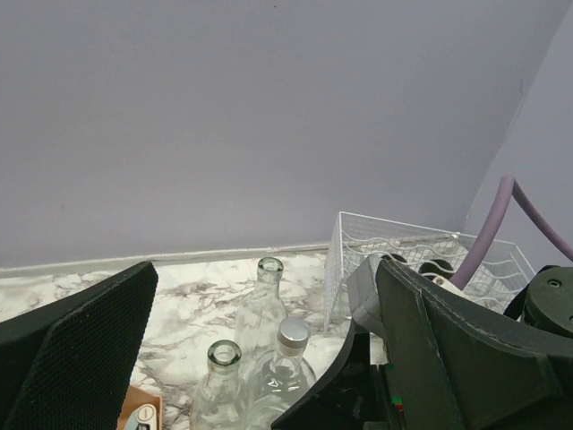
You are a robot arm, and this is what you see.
the depth at pixel 243,92? Report lengths in mm. A rough figure will do. Format: JSON Answer: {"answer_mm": 681}
Looking at this photo, would you say pixel 397,268 is nearer to the camera than pixel 21,239? Format: JSON Answer: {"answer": true}
For pixel 404,377 and pixel 232,82, which is farther from the camera? Format: JSON Answer: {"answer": "pixel 232,82"}
Work out how far pixel 14,148 is from the camera's viewpoint. Report lengths in mm. A rough figure will do. Format: JSON Answer: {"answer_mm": 618}
Depth reading at pixel 103,55? Report lengths in mm. A rough figure will do. Format: JSON Answer: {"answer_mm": 584}
